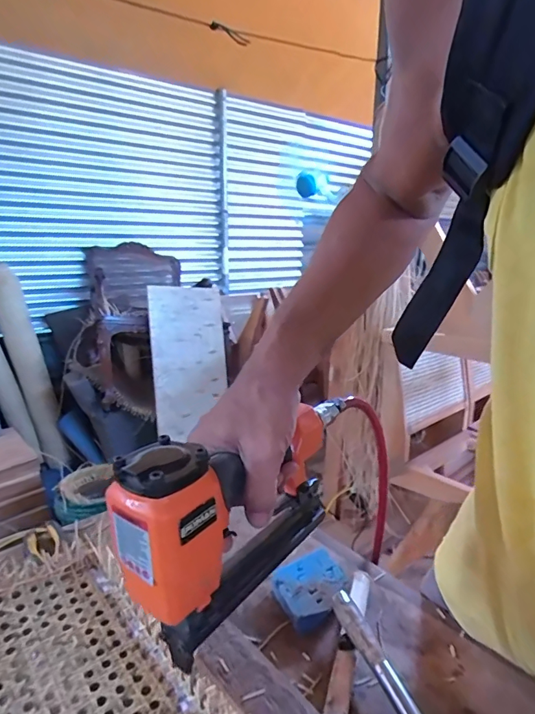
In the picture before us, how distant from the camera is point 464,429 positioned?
184.0 centimetres

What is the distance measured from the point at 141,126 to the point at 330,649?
2746mm

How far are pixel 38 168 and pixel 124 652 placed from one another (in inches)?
93.03

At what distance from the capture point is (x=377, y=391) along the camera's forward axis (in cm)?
175.8

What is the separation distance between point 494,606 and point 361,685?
0.156 meters

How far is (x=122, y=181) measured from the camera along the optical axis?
2.589 meters

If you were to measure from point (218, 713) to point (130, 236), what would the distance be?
2730 millimetres

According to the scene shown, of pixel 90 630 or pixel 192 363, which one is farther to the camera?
pixel 192 363

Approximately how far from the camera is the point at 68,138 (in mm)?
2258

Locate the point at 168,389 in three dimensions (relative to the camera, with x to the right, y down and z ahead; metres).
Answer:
(-0.469, 0.151, 2.112)

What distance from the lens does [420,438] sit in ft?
5.958

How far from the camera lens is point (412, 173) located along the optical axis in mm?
326

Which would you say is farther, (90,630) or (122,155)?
(122,155)

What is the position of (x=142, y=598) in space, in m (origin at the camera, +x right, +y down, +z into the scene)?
(-0.079, 0.152, 0.282)

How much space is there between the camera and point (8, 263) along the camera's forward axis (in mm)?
2147

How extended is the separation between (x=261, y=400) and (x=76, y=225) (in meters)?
2.425

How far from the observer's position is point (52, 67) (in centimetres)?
188.0

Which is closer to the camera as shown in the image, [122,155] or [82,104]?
[82,104]

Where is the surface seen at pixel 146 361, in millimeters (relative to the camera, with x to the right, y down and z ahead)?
(-584, 23, 2152)

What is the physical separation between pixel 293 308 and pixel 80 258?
7.921 ft

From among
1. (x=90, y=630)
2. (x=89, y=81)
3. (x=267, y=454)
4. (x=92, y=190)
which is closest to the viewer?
(x=267, y=454)

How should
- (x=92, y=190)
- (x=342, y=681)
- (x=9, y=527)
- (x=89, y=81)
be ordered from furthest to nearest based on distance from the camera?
(x=92, y=190), (x=89, y=81), (x=9, y=527), (x=342, y=681)

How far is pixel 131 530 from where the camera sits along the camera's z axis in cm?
27.3
